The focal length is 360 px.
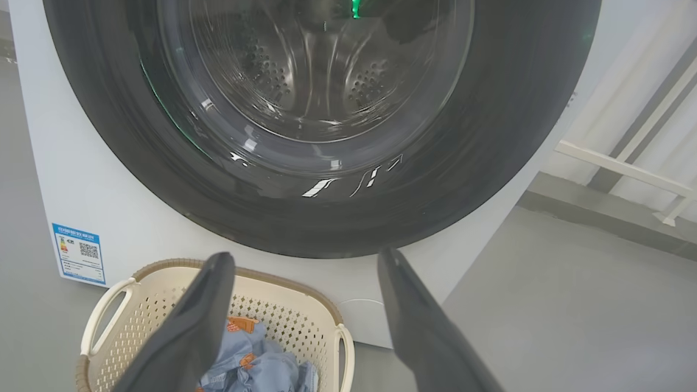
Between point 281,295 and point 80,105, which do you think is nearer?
point 80,105

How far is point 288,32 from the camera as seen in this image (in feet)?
1.261

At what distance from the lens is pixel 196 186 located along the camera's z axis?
402 millimetres

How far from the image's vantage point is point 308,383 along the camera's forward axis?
477 mm

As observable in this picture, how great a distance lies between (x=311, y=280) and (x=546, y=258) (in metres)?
0.838

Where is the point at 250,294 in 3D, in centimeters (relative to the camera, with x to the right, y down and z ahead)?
(-14.4, 14.5, 52.8)

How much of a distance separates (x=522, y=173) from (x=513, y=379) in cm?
44.7

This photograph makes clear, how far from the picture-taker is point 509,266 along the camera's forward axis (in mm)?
1004

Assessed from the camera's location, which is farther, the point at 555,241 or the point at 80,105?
the point at 555,241

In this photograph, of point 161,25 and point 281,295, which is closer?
point 161,25

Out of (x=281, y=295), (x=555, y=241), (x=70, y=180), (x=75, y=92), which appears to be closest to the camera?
(x=75, y=92)

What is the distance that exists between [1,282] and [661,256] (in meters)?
1.844

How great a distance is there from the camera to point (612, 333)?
35.74 inches

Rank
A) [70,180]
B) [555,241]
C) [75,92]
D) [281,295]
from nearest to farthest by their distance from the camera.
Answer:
[75,92]
[70,180]
[281,295]
[555,241]

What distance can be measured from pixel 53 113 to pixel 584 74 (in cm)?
57.1

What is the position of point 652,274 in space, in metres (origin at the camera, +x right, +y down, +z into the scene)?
(0.960, 0.249, 1.227)

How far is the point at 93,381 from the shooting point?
1.154 feet

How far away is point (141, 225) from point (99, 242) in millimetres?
77

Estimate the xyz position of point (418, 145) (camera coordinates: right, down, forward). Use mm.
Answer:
(74, -55, 408)

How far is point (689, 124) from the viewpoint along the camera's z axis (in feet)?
4.187

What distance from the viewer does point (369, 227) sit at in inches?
16.77

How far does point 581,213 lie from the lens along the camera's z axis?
1380 millimetres

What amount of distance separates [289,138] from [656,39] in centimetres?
129.2
